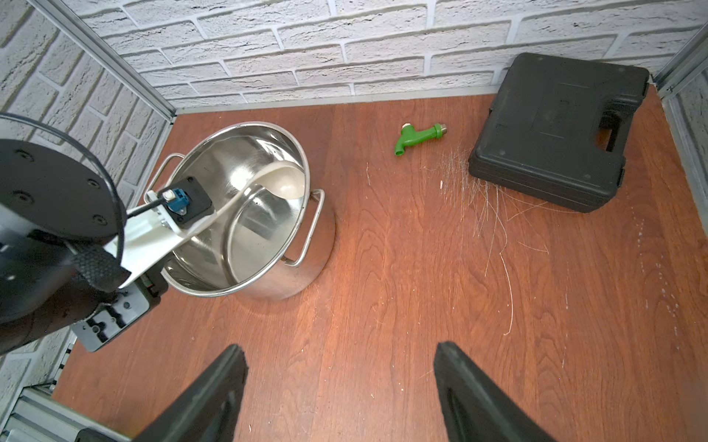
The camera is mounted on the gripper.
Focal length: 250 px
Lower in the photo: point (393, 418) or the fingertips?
Point (393, 418).
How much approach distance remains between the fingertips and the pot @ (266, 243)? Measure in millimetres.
373 millimetres.
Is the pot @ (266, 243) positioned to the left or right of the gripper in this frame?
Left.
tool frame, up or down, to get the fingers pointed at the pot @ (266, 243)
Down.
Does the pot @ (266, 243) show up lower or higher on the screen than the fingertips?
Higher.
